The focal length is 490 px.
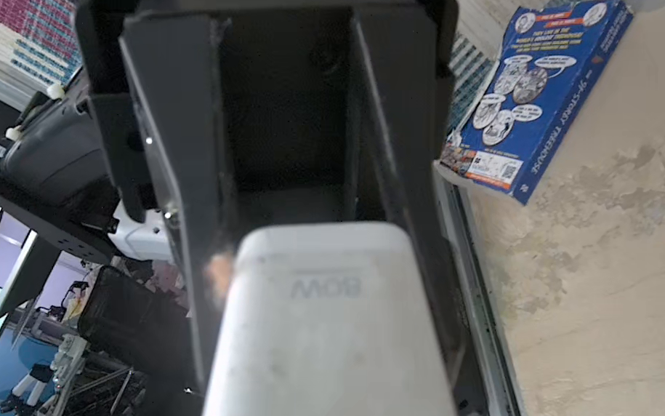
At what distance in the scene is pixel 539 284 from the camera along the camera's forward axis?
16.25 inches

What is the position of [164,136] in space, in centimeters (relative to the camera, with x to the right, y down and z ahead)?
(-3.1, -1.2, 9.1)

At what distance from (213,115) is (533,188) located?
0.432m

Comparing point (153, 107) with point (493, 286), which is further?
point (493, 286)

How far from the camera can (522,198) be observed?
0.467 metres

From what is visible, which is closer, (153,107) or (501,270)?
(153,107)

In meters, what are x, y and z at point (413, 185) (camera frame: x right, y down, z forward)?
(0.015, -0.004, 0.091)

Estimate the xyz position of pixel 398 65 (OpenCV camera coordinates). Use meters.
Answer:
(0.014, -0.028, 0.108)

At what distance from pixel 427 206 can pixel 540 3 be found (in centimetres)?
61.7

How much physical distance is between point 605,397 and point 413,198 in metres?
0.315

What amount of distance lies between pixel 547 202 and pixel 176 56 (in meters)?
0.415

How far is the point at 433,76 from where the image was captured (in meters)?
0.107

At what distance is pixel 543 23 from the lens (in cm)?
52.9

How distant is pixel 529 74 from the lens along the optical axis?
1.675 ft

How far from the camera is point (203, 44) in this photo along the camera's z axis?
104 mm

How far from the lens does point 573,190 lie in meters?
0.430

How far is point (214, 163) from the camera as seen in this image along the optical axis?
0.088m

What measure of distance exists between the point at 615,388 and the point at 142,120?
0.342 meters

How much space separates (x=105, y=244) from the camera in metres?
0.432

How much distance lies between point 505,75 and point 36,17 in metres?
0.558
